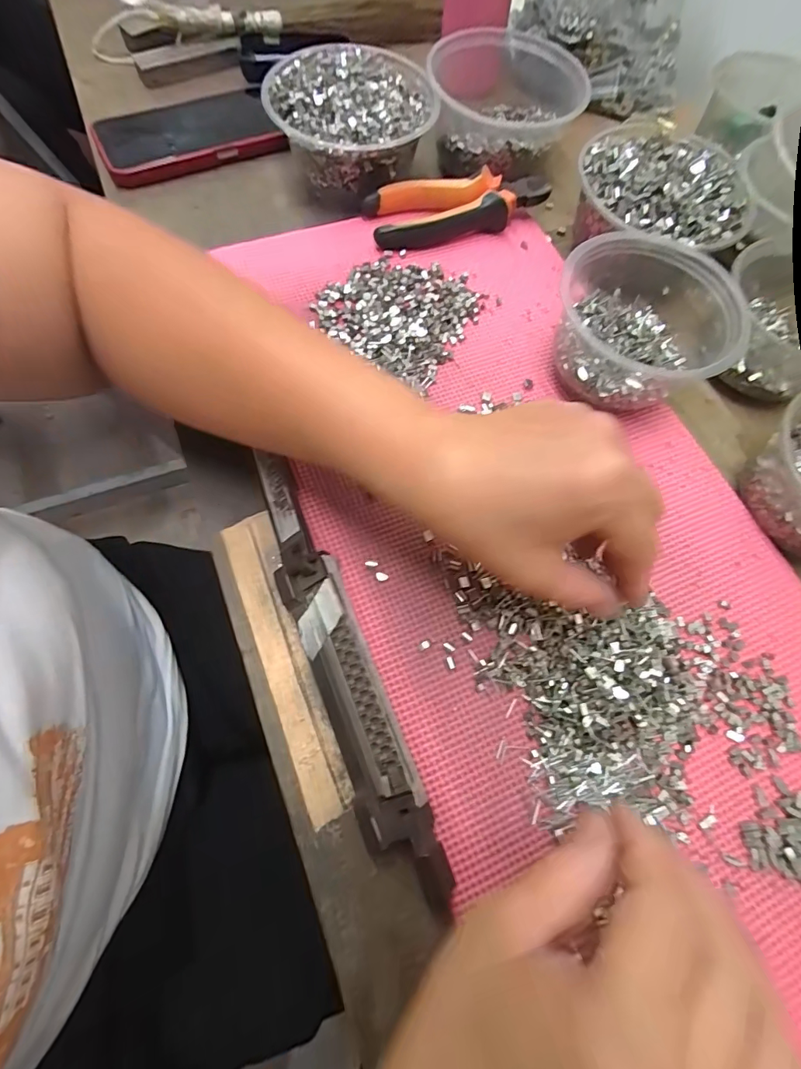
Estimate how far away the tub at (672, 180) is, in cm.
34.5
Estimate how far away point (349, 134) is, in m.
0.328
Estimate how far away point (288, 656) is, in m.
0.249
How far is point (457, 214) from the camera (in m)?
0.342
